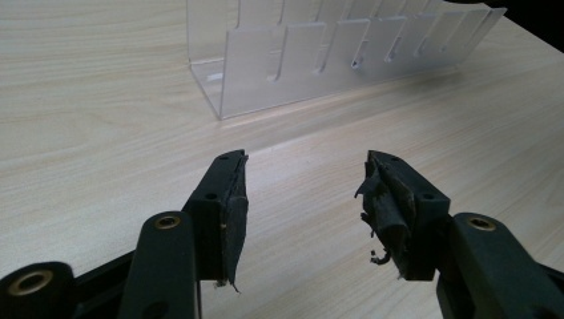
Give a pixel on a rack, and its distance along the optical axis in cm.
(333, 51), 20.1cm

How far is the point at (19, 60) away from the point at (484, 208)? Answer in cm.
approximately 34.7cm

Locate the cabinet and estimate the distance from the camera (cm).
not in frame

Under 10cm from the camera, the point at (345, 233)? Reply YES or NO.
NO

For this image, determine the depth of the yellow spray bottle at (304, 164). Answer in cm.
not in view

